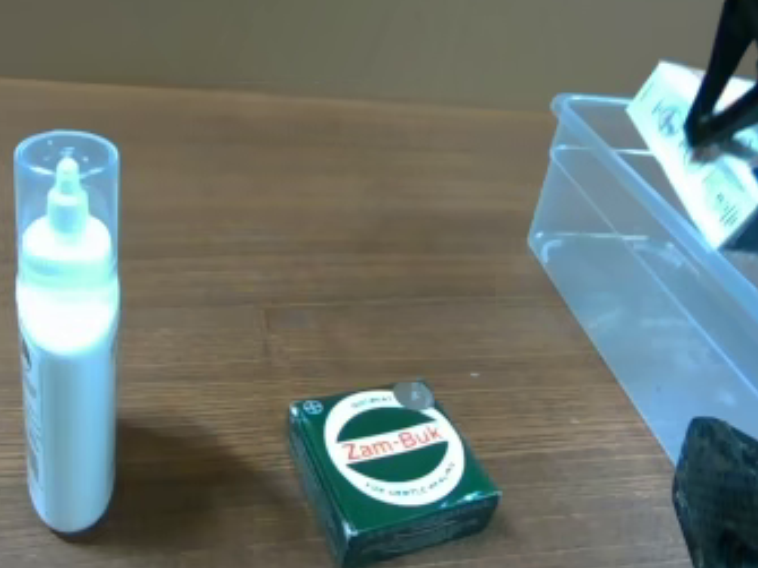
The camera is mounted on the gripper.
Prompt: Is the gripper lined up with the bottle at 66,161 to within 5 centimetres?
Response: No

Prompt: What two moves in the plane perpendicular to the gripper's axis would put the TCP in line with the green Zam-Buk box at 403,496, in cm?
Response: 3 centimetres to the right, 14 centimetres down

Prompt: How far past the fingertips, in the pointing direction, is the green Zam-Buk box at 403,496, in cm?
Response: 12 centimetres

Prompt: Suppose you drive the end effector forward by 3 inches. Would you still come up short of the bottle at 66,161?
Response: Yes

